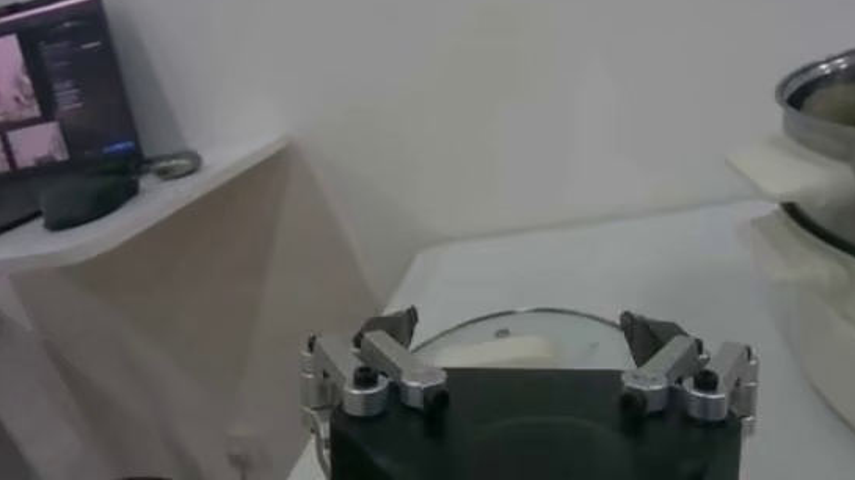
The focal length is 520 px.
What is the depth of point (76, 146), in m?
0.74
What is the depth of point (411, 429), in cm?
13.8
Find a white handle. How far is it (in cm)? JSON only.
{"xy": [797, 176], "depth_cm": 28.3}
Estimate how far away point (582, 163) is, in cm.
70.6
